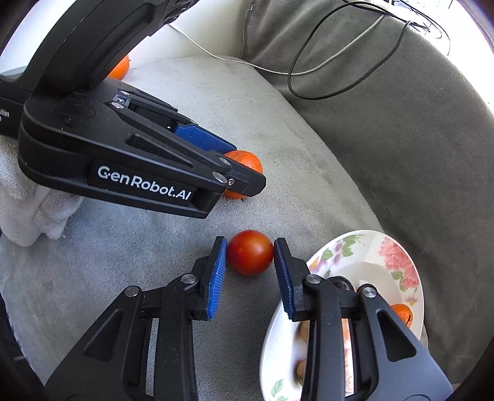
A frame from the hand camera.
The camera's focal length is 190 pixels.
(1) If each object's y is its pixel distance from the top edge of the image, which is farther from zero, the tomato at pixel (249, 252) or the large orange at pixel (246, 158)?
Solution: the tomato
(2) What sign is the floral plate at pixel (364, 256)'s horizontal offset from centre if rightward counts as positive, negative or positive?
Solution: positive
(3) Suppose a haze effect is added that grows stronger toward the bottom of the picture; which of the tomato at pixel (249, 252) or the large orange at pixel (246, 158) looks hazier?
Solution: the tomato
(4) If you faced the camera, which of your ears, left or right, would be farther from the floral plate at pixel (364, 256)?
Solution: right
